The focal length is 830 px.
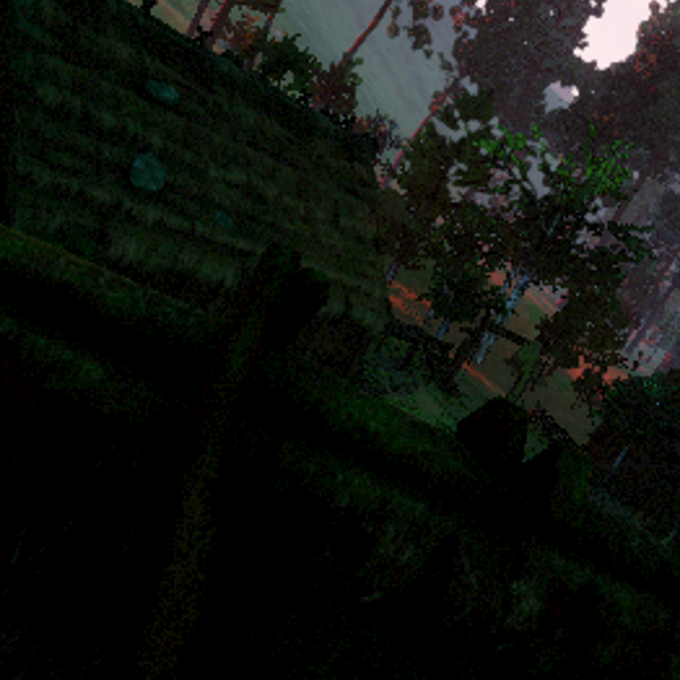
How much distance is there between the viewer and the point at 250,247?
21118 mm

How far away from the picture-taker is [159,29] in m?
20.5

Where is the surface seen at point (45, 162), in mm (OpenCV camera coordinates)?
(-5802, -3581, 17120)

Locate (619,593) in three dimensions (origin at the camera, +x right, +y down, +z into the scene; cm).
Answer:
(105, 95, 307)

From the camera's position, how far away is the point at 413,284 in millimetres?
57774

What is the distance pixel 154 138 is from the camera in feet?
63.9

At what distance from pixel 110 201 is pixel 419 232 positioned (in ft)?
102

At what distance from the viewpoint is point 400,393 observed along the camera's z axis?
30.7 meters

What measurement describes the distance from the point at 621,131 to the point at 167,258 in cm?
5934

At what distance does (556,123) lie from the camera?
69211 mm

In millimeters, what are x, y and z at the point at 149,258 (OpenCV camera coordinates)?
(-4155, -1848, 18873)

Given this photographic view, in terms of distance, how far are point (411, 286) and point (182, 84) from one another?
124 ft

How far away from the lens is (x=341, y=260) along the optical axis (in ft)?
79.8

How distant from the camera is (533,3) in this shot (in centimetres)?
7053

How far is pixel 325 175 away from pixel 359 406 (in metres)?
22.3

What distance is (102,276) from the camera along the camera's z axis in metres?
3.07

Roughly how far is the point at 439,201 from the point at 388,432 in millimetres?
53860
